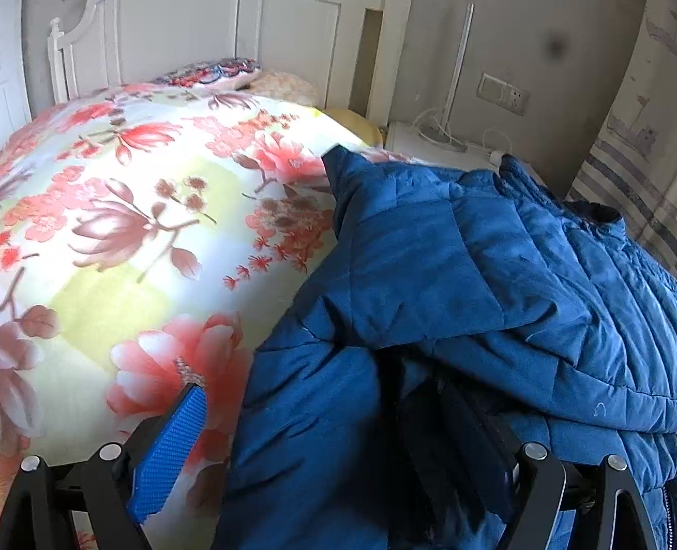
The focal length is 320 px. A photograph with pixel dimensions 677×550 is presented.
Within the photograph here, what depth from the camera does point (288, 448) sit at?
0.093 metres

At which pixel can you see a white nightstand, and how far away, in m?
[431,148], 0.774 m

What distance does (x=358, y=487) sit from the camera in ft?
0.290

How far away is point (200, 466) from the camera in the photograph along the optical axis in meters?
0.099

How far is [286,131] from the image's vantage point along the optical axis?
28.5 centimetres

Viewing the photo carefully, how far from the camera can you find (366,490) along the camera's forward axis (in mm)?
89

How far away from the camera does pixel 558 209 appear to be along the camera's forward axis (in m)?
0.263

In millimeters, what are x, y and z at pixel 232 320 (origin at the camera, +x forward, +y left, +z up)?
(151, 52, -22)

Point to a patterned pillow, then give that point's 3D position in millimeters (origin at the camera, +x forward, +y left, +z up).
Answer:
(213,71), at (614, 290, 500)

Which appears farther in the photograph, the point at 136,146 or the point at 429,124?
the point at 429,124

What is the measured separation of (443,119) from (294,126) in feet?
2.420

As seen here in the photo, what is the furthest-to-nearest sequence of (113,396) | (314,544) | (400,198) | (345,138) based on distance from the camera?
(345,138), (400,198), (113,396), (314,544)

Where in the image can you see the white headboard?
(229, 31)

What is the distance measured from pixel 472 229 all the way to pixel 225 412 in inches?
5.29

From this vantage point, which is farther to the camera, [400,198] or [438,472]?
[400,198]

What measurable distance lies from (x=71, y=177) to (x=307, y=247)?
0.169m

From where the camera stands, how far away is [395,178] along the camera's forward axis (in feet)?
0.573

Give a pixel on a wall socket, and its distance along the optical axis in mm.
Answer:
(502, 94), 778 mm

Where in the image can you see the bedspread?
[79,249]

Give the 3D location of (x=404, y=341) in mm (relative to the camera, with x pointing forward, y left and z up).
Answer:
(106, -23, -22)

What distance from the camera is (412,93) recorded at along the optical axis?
2.746 ft

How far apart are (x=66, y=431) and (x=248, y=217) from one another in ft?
0.545
